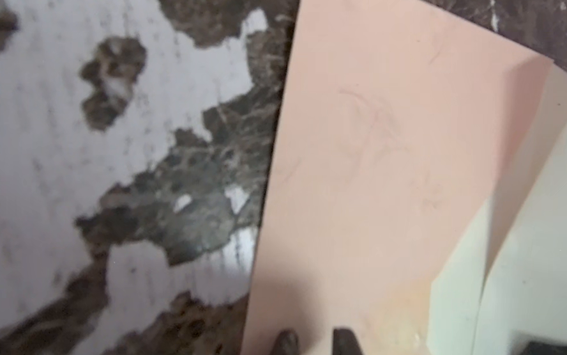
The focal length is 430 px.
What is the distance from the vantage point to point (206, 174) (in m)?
0.084

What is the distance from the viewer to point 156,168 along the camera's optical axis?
7.8cm

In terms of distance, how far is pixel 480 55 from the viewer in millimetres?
123

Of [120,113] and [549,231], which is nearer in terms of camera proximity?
[120,113]

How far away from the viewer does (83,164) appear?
7.2 cm

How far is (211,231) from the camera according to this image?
0.087 m

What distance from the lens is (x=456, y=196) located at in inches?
5.08

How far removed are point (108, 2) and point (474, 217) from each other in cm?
11.9

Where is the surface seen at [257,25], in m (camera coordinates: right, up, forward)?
(-0.005, 0.028, 0.083)

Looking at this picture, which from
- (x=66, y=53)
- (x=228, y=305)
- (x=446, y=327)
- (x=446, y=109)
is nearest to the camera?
(x=66, y=53)

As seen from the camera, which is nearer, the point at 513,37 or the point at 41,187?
the point at 41,187

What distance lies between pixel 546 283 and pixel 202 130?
5.10 inches

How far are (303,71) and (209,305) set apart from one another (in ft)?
0.158

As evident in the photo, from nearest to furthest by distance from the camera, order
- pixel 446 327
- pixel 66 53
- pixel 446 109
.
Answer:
pixel 66 53 → pixel 446 109 → pixel 446 327

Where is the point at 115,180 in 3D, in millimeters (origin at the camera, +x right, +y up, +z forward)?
(-28, 0, 75)

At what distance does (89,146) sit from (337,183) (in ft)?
0.176

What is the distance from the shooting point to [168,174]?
80 mm

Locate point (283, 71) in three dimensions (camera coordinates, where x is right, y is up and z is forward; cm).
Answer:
(0.0, 2.1, 8.8)

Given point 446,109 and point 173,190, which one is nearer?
point 173,190

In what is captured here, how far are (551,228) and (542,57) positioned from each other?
0.182ft

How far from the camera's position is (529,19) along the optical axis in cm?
13.8

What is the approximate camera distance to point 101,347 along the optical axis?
8.1cm

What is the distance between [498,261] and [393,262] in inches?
2.16
